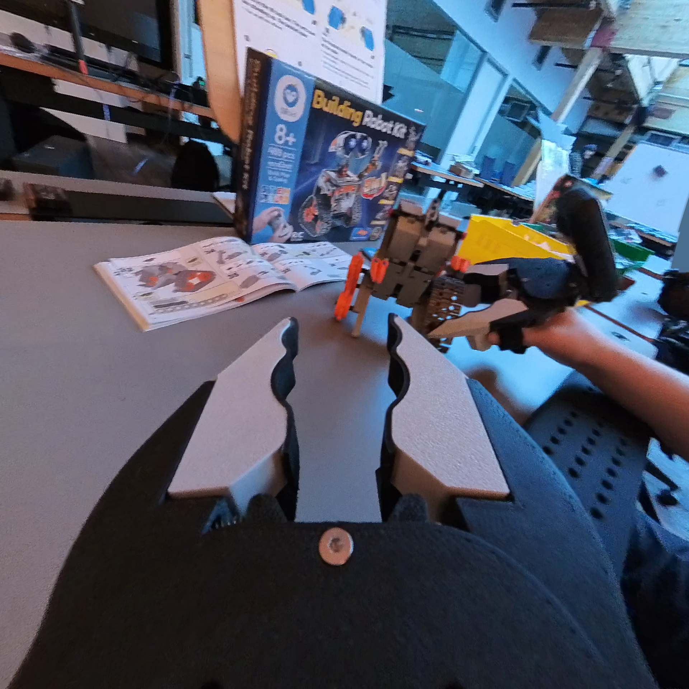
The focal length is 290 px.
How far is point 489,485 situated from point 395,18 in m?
6.590

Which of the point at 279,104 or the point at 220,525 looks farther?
the point at 279,104

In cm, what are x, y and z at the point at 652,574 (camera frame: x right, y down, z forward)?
(39.9, 29.7, 37.4)

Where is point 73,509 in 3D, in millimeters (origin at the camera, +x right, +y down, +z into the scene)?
(-143, 88, 153)

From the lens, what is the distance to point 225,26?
1.216 feet

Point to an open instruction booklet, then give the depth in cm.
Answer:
(224, 275), 34.5 cm

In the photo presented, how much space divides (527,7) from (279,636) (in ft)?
26.171

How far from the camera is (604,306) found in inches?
31.26

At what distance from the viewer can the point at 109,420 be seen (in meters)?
0.193

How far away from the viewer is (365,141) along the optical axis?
463 mm

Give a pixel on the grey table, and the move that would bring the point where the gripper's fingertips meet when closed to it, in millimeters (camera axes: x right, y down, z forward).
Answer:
[93, 372], offset (-187, 35, 64)

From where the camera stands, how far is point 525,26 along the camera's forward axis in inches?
194.15

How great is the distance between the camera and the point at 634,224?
2971 millimetres

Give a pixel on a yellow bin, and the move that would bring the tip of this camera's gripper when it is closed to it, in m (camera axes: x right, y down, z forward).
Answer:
(503, 239), offset (0.352, -0.219, 0.487)

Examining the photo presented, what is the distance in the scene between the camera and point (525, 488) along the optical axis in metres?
0.062

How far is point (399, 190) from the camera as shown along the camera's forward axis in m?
0.590

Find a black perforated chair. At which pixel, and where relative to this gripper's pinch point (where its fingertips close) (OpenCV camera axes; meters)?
(596, 465), offset (0.229, 0.124, 0.108)

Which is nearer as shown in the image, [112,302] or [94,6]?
[112,302]

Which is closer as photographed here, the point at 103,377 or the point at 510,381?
the point at 103,377

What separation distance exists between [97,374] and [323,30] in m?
0.582

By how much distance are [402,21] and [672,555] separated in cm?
656.8
